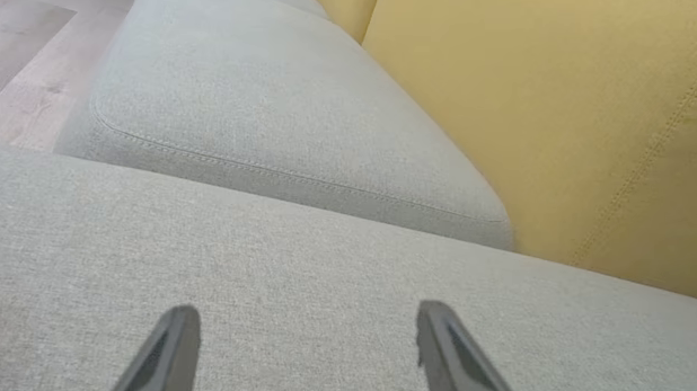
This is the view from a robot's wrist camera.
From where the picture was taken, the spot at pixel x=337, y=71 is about 96 centimetres away.
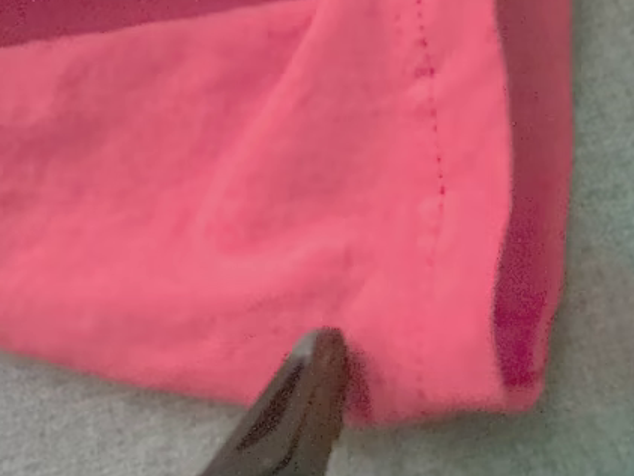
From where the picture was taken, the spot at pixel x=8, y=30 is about 17 centimetres away.
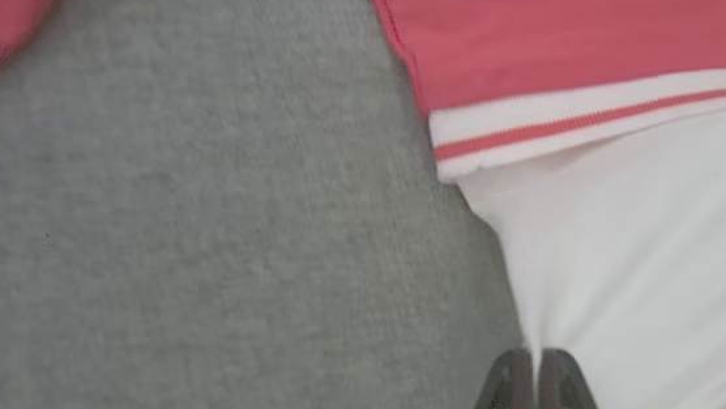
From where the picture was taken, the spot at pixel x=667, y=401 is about 10 centimetres away.
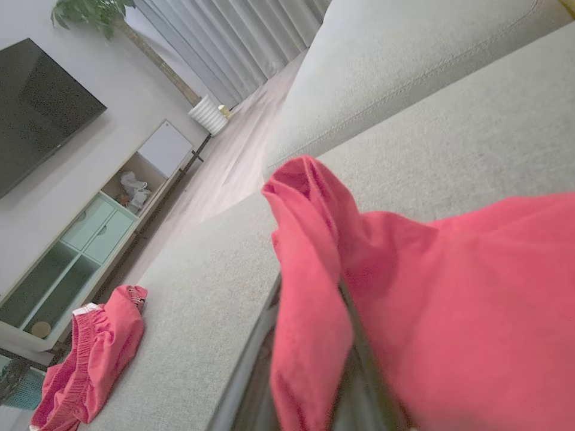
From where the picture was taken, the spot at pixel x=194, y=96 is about 349 centimetres away.
